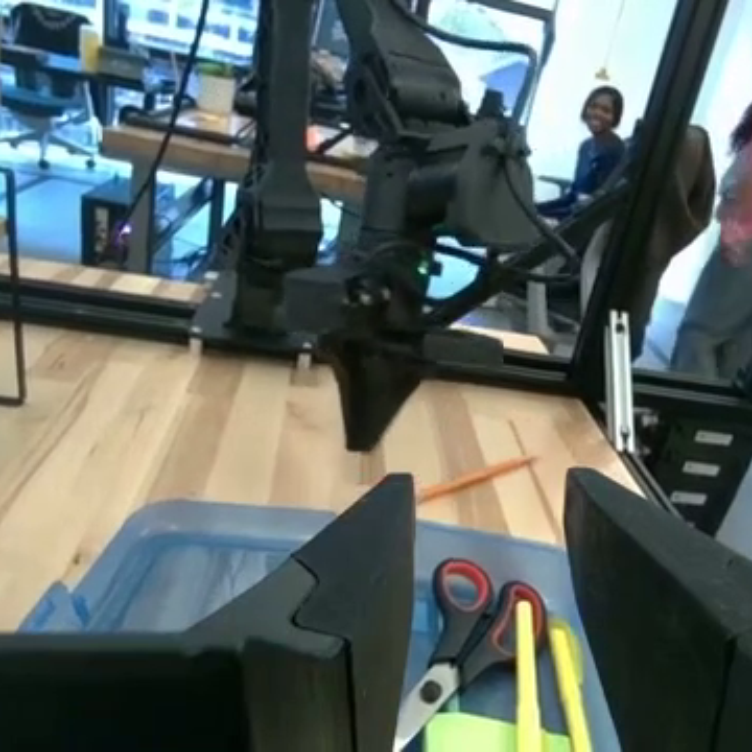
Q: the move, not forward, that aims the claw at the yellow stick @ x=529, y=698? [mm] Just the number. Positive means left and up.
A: -42, -215
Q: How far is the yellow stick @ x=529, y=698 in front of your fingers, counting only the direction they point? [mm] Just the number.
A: 174
